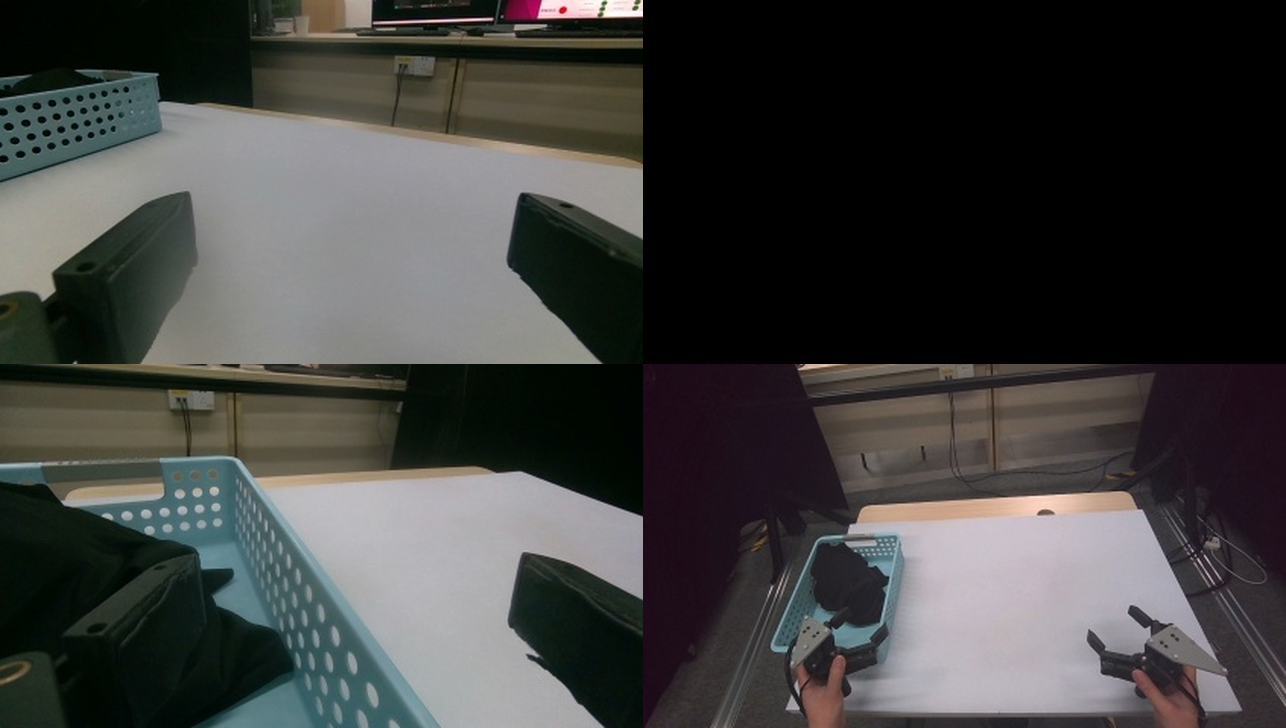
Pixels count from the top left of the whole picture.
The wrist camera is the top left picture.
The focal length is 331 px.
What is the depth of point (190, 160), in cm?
39.9
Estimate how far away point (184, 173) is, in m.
0.363
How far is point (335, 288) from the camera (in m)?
0.206
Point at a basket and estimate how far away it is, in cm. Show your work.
Pixel: (67, 123)
Endpoints: (66, 88), (86, 154)
Apparent size = √((86 − 66)² + (154 − 88)²) = 69 px
Physical size ≈ 8.0 cm
Depth = focal length × physical size / apparent size = 331 × 8.0 / 69 = 38.4 cm
